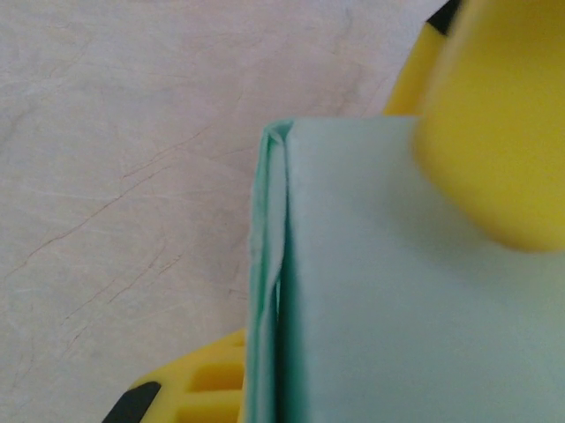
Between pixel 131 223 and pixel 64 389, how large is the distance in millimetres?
60

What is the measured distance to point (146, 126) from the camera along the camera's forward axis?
0.168 m

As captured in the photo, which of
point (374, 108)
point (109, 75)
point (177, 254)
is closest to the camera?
point (177, 254)

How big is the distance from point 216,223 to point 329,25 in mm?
229

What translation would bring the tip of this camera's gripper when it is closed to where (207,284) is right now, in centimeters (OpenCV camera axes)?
(-2.7, -0.8, 3.8)

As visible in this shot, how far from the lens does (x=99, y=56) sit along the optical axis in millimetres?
188

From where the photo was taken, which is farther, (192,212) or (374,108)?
(374,108)

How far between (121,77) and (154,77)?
17mm

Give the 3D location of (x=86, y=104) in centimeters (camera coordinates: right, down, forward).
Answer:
(-9.2, -5.2, 16.5)

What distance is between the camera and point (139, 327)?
4.54 inches

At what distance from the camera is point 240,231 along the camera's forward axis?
0.486 feet

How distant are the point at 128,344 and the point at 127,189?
6.4 centimetres

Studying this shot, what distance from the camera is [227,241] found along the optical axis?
14.3 centimetres

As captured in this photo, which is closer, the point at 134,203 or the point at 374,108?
the point at 134,203

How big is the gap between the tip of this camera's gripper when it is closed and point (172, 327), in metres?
0.045

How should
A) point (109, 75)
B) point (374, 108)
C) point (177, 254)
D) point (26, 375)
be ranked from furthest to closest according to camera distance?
point (374, 108), point (109, 75), point (177, 254), point (26, 375)

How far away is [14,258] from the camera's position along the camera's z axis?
11.7 cm

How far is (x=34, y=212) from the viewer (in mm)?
128

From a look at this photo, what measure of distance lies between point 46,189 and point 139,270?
51 mm

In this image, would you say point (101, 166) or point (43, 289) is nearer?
point (43, 289)

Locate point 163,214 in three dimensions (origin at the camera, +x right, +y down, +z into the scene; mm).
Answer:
(-47, 1, 143)

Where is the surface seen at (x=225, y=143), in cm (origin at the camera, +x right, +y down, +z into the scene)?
(-2.6, -3.5, 17.6)

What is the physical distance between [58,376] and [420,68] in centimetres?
13.5

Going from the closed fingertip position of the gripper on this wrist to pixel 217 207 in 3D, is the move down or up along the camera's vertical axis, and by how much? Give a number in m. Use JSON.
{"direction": "up", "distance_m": 0.037}

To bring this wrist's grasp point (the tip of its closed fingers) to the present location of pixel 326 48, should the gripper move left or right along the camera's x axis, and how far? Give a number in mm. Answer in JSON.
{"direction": "right", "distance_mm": 37}

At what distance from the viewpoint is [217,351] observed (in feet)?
0.245

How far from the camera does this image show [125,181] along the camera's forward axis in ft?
0.480
